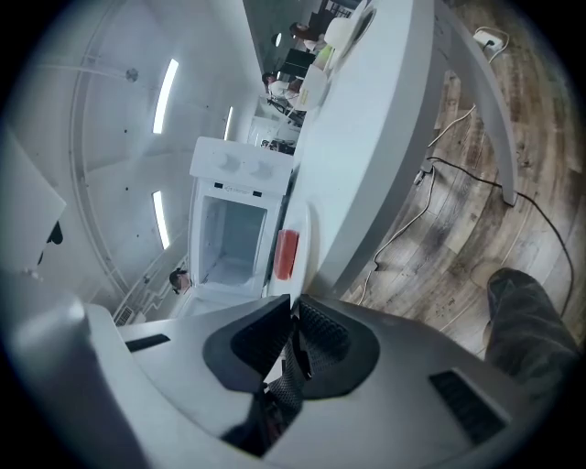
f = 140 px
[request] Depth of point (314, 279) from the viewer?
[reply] 11.6 centimeters
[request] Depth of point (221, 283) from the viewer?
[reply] 41.7 centimeters
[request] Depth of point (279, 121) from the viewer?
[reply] 441.9 centimeters
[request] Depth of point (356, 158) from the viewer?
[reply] 7.8 centimeters
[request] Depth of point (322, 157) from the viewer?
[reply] 15.1 centimeters
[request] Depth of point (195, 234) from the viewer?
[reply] 33.7 centimeters
